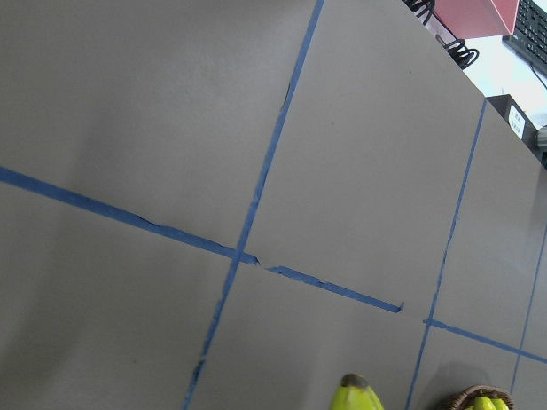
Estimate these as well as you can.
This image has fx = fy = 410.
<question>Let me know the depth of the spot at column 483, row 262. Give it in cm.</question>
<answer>76.3 centimetres</answer>
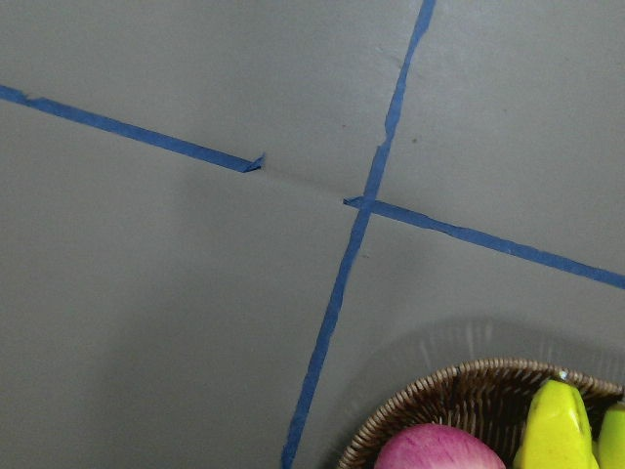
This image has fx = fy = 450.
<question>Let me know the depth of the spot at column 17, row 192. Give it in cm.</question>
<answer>33.1 centimetres</answer>
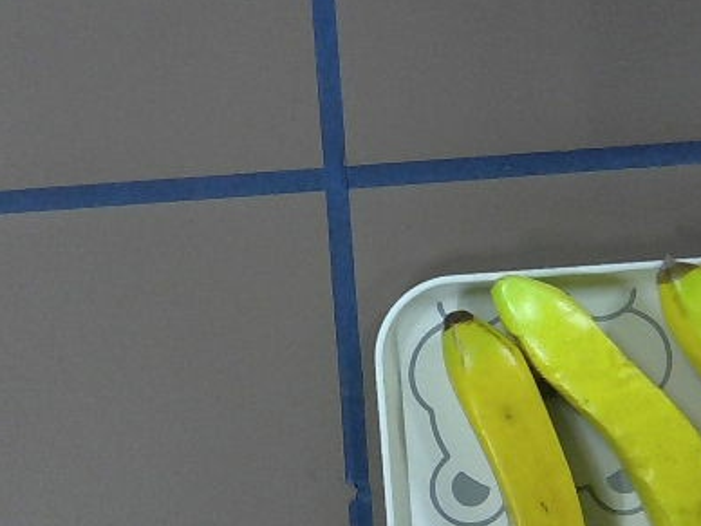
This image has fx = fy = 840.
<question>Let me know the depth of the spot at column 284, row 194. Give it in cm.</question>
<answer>36.2 centimetres</answer>
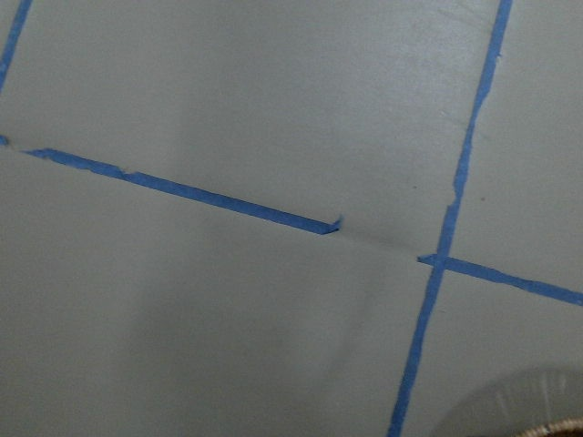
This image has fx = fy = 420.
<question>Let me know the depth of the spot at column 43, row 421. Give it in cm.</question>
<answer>32.8 centimetres</answer>
